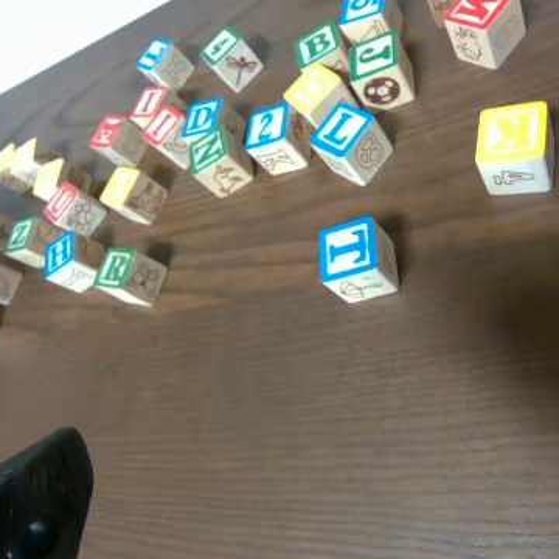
In Hebrew reading order, which of the wooden cube at (516, 149) or the blue-faced cube at (357, 263) would be read first? Format: JSON -> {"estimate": "the wooden cube"}
In the picture, is moving to the wooden cube at (516, 149) from the centre a move towards or away from the left edge? Format: JSON -> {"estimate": "away from"}
